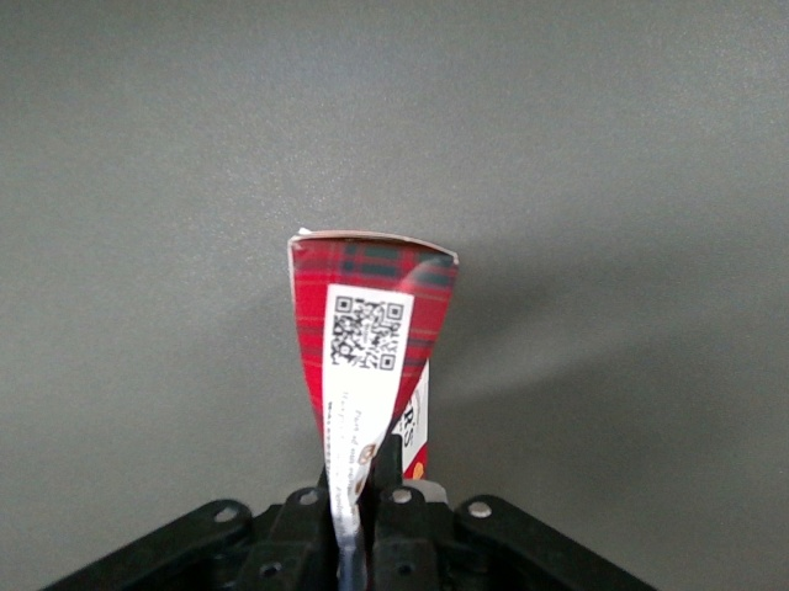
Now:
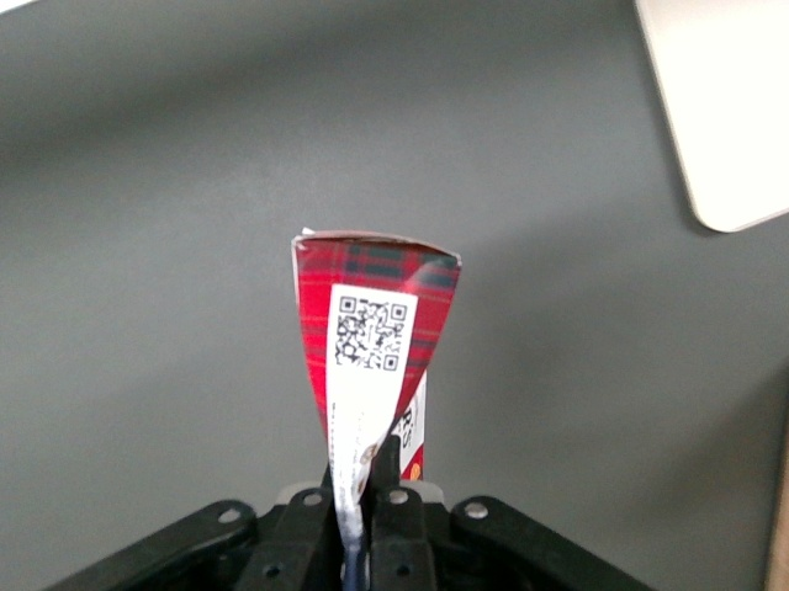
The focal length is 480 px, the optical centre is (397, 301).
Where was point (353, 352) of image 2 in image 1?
moved
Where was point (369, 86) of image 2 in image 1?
out of view
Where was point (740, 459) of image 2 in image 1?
out of view
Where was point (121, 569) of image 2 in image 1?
on the gripper
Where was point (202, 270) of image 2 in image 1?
[37, 286]
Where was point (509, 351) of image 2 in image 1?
[716, 494]
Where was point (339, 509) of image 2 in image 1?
moved
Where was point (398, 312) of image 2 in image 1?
moved
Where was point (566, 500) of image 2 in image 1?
out of view
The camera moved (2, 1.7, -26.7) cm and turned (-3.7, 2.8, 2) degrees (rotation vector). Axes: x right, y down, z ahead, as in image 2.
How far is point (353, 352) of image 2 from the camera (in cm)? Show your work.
Match in image 1: it moved, so can't triangulate
Depth ≈ 10.7 cm
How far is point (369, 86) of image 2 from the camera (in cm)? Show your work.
Match in image 1: out of view, so can't triangulate
Depth ≈ 44.4 cm
